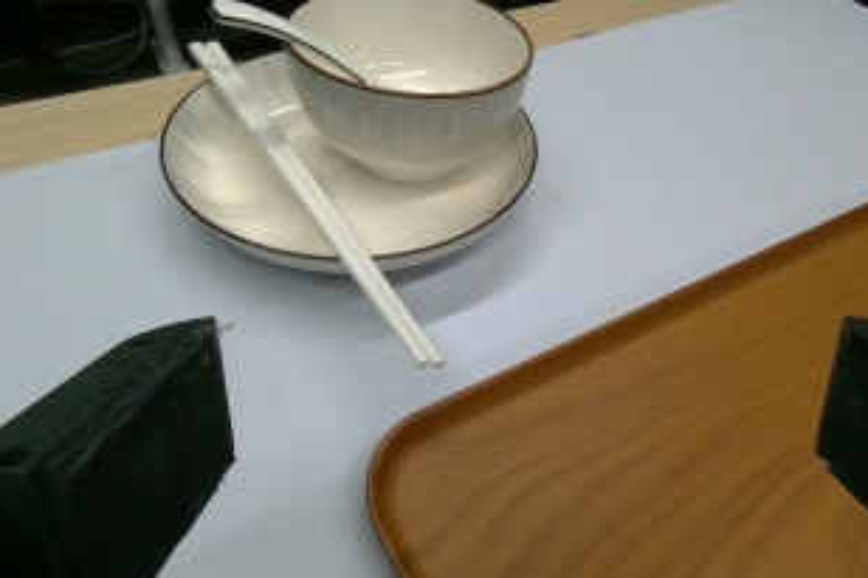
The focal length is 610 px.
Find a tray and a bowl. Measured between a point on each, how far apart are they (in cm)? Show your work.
Tray: at (624, 531), depth ≈ 21.4 cm
Bowl: at (446, 49), depth ≈ 31.9 cm
Gap across the image ≈ 22.9 cm
Depth gap = 31.9 - 21.4 = 10.5 cm
Distance = sqrt(gap across the image^2 + depth gap^2) = sqrt(22.9^2 + 10.5^2) = 25.2 cm
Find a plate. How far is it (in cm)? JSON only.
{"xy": [418, 221], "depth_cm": 29.9}
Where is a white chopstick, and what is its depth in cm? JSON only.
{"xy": [209, 54], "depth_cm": 32.0}
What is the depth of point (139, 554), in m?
0.07
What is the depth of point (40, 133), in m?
0.36
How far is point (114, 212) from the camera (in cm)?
29.6
